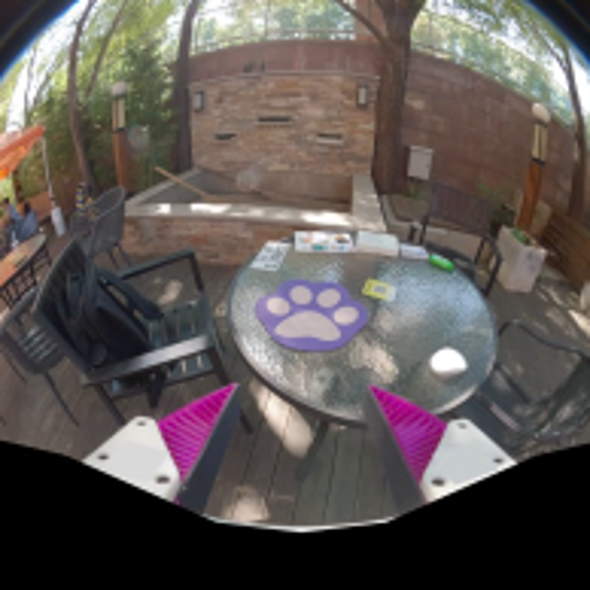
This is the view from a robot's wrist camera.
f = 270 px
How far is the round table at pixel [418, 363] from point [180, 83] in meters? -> 4.12 meters
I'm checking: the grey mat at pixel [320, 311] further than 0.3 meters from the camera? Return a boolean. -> true
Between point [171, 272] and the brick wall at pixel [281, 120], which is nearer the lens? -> point [171, 272]
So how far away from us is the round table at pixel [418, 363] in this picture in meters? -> 0.53 meters
